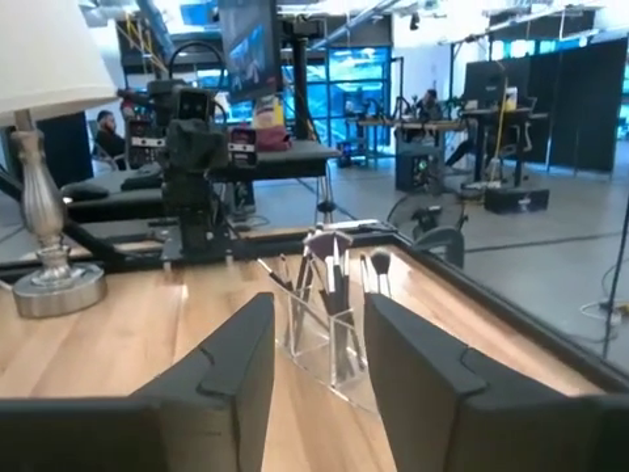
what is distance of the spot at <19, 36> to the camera 444 millimeters
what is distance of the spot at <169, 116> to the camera 617 millimeters
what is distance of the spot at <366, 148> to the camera 5688 millimeters
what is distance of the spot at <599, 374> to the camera 406 millimeters
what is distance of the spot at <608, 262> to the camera 2919 millimeters
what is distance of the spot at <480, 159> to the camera 4642 millimeters
